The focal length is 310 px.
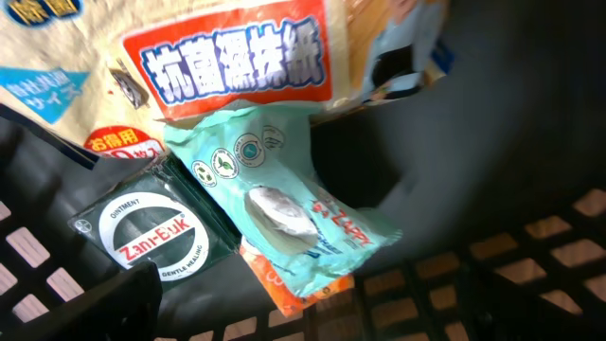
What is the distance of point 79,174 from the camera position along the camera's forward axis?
20.0cm

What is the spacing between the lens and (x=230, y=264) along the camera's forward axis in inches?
8.87

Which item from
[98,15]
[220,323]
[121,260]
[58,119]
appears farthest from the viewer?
[220,323]

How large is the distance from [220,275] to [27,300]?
0.369ft

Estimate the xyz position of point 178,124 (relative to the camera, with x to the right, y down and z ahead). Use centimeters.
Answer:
(-6.1, -2.2, 14.7)

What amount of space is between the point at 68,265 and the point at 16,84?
0.484ft

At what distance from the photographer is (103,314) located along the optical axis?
73 mm

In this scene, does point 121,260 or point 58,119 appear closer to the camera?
point 58,119

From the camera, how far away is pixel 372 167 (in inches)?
7.72

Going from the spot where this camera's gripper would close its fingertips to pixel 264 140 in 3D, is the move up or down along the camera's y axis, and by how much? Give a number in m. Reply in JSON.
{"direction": "up", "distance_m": 0.047}

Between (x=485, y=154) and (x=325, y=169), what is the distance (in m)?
0.101

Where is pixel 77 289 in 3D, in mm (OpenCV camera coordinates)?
(-156, 81, 208)

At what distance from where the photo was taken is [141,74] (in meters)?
0.130

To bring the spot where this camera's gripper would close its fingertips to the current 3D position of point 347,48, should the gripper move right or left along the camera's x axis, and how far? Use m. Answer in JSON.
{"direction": "right", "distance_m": 0.018}

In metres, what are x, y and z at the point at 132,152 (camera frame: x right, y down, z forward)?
(-0.090, -0.010, 0.158)

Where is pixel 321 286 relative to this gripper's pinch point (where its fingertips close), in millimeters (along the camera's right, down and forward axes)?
(11, 36, 91)

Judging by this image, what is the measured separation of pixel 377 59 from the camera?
125 mm

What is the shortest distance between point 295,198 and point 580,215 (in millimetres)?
176

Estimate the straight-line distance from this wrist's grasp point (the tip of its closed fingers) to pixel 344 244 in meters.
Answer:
0.061

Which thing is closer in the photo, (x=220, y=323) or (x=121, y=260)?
(x=121, y=260)

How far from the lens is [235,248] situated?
16.5 centimetres

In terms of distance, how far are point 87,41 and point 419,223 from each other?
0.204 metres

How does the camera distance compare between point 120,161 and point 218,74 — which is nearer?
point 218,74

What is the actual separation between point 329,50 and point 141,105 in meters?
0.088

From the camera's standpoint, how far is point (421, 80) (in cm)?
14.5

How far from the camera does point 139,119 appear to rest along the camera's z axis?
145 millimetres

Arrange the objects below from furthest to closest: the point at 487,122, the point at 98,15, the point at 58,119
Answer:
the point at 487,122 → the point at 58,119 → the point at 98,15
